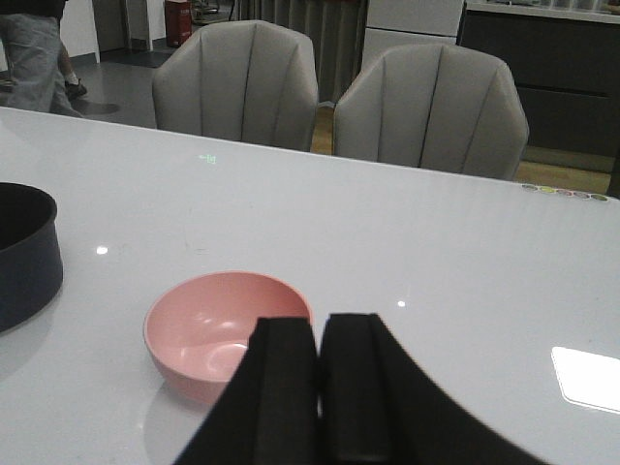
### The spot at (x=481, y=440) — depth, in cm?
about 7.0 cm

### Say the depth of the spot at (x=494, y=84). I need it in cm.
about 119.3 cm

### What's the depth to the spot at (x=153, y=188), in cm?
about 72.6 cm

### Would you say the spot at (x=472, y=391) lies more than 63 cm from where the camera is?
no

### Checking: how far is the spot at (x=98, y=345) from my camera right now, in cm?
about 42.9 cm

### how far away is the spot at (x=309, y=43) from the camera in this shot
I need it in cm.
about 136.2 cm

### Compute the depth of the spot at (x=61, y=413) in camera coordinates. I need it in cm.
about 36.4 cm

